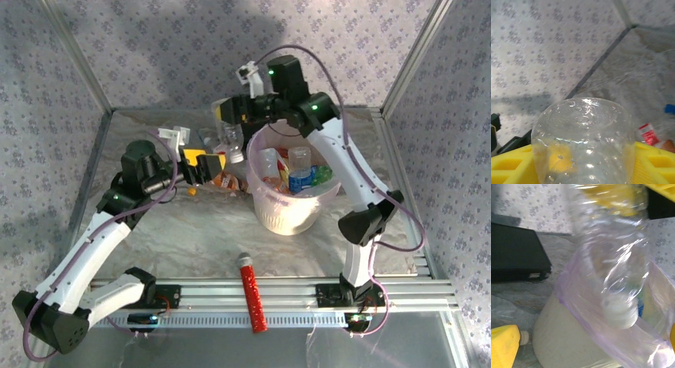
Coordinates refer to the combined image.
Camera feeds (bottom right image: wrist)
the flat black box located at 502,249 left or right of hand: left
end effector to the flat black box located at 502,249 axial (mm): 357
